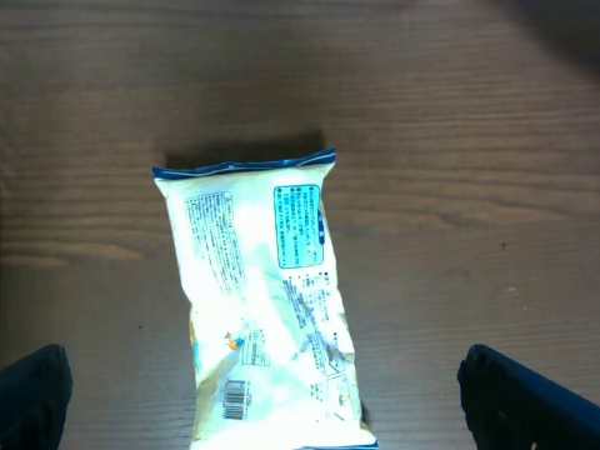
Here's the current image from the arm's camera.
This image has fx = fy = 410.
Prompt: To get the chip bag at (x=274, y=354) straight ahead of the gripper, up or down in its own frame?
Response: down

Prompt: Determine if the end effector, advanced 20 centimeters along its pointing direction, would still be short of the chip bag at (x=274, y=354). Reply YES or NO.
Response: NO

